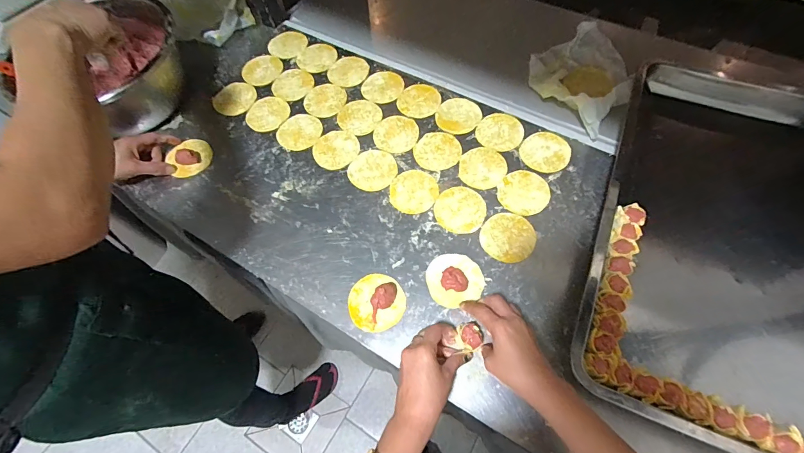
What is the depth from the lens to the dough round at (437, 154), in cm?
65.1
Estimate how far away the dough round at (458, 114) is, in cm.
68.2
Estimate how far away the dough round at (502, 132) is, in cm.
66.2
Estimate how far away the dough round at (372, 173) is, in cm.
63.9
